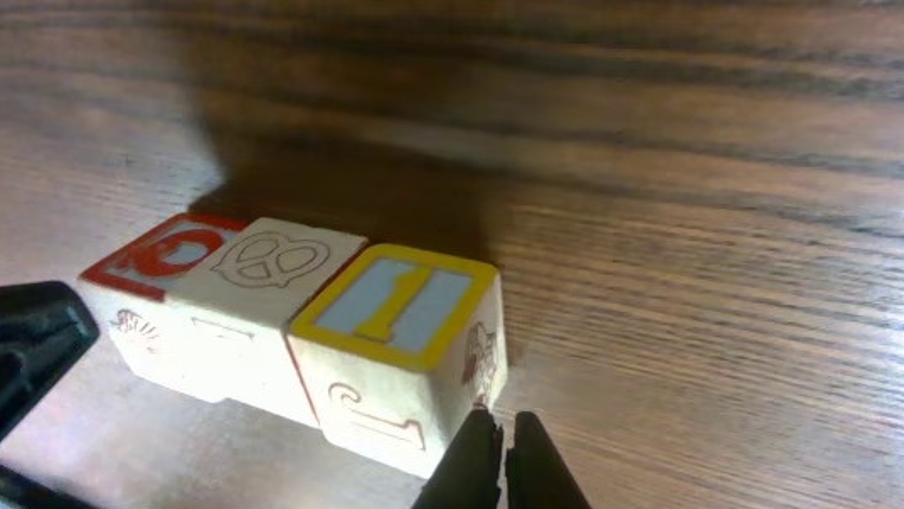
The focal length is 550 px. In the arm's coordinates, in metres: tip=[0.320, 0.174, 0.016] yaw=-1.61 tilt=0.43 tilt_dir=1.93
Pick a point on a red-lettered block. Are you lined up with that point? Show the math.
Red-lettered block: at (125, 283)
Spot straight below the gripper: (548, 340)
Gap right in the picture ≈ -0.085 m
Gap up in the picture ≈ 0.009 m
Picture right, in the arm's axes = (cos(yaw), sin(yaw)) = (cos(-1.61), sin(-1.61)) = (-0.039, -0.999)
Picture up, in the arm's axes = (-sin(yaw), cos(yaw)) = (0.999, -0.039)
Move = gap right · picture right + gap up · picture up = -0.085 · (-0.039, -0.999) + 0.009 · (0.999, -0.039) = (0.012, 0.085) m
New position = tip + move = (0.320, 0.174) + (0.012, 0.085) = (0.332, 0.259) m
Length of the move = √(0.012² + 0.085²) = 0.086 m
Lined up (within 0.02 m)? 0.086 ≥ 0.02, so no
